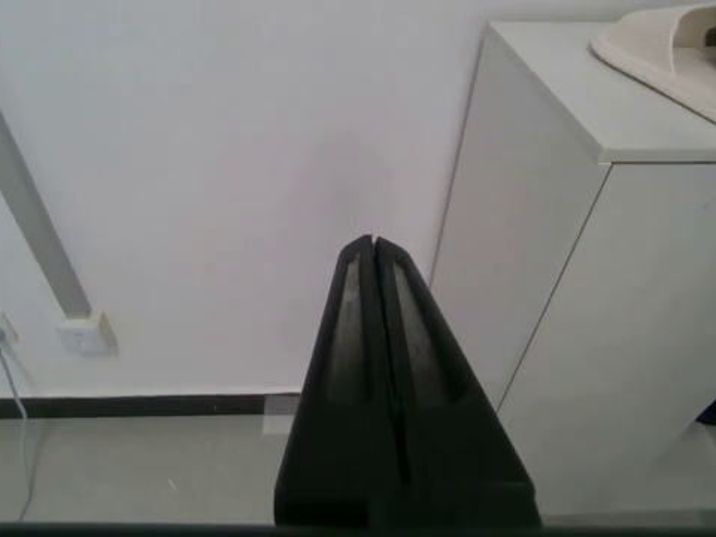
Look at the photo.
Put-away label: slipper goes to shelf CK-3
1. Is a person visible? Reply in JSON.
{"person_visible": false}
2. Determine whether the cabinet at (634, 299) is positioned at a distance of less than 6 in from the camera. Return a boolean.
False
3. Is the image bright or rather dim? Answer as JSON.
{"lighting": "rather dim"}
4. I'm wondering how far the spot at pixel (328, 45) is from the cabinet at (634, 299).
About 14.4 in
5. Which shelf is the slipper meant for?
The slipper is meant for shelf CK-3.
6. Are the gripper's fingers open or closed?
closed together
